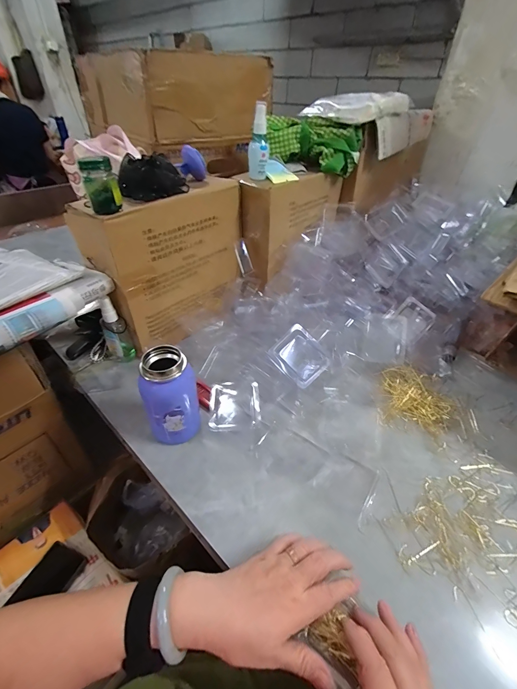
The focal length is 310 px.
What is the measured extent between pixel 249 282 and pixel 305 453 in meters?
0.377

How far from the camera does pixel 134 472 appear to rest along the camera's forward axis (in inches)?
28.05

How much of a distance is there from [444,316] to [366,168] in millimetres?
399

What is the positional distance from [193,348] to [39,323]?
0.801ft

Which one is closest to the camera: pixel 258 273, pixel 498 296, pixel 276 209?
pixel 498 296

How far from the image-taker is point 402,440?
0.476 meters

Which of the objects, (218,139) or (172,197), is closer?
(172,197)

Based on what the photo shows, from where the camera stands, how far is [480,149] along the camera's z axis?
0.833m

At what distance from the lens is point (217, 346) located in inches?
22.84

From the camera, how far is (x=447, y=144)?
0.875 metres

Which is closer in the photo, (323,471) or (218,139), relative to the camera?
(323,471)

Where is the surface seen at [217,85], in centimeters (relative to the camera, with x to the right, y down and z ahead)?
(-8.9, -56.2, 67.4)

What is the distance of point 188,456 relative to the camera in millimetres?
454

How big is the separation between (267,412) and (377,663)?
30.1cm

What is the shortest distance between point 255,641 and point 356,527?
6.87 inches

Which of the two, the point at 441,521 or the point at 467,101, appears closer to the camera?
the point at 441,521

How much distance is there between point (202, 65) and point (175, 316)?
518 mm

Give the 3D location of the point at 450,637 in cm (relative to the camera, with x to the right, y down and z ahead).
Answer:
(19.2, 29.4, 31.2)

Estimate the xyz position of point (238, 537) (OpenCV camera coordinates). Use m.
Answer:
(-0.024, 0.226, 0.364)

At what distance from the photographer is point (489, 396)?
0.556 metres

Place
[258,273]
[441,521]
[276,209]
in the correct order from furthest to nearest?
1. [258,273]
2. [276,209]
3. [441,521]

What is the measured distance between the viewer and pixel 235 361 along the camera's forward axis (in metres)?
0.571

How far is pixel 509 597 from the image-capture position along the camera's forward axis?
335 millimetres
